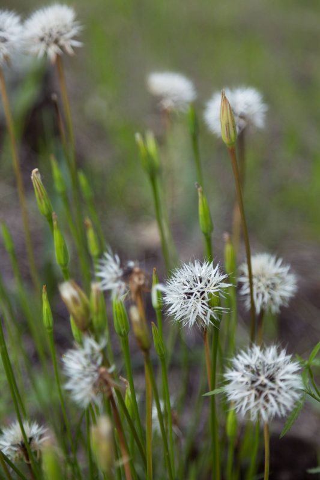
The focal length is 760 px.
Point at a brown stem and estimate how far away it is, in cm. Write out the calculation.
Location: (246, 236)
Edges: (233, 146), (253, 341)
Span in the image = √((253 - 233)² + (341 - 146)²) = 196 px
Physical span ≈ 10.3 cm
Depth = focal length · physical span / span in the image = 760 · 10.3 / 196 = 39.9 cm
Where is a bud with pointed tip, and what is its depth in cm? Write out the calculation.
Location: (227, 122)
Edges: (223, 90), (230, 147)
Span in the image = √((230 - 223)² + (147 - 90)²) = 57 px
Physical span ≈ 3.0 cm
Depth = focal length · physical span / span in the image = 760 · 3.0 / 57 = 40.0 cm
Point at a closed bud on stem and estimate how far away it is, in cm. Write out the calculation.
Location: (60, 247)
Edges: (53, 212), (66, 278)
Span in the image = √((66 - 53)² + (278 - 212)²) = 67 px
Physical span ≈ 3.5 cm
Depth = focal length · physical span / span in the image = 760 · 3.5 / 67 = 39.7 cm
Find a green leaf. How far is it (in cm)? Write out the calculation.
Location: (293, 416)
Edges: (280, 438), (305, 395)
Span in the image = √((305 - 280)² + (438 - 395)²) = 50 px
Physical span ≈ 2.3 cm
Depth = focal length · physical span / span in the image = 760 · 2.3 / 50 = 35.0 cm
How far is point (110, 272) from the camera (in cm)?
44.5
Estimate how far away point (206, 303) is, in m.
0.371
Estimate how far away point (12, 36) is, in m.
0.496
